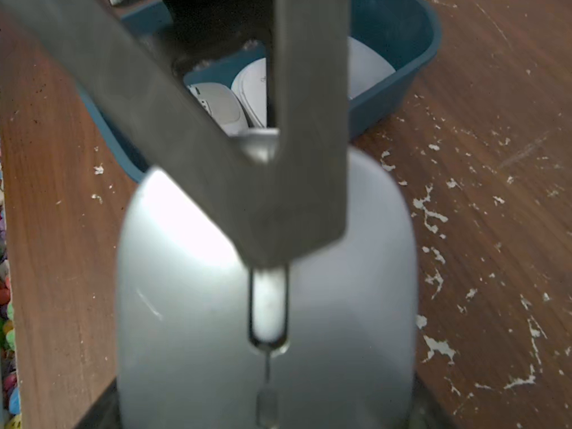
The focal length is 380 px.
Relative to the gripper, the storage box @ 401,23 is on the right.
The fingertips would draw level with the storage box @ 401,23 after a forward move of 25.0 cm.
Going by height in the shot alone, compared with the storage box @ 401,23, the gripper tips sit lower.
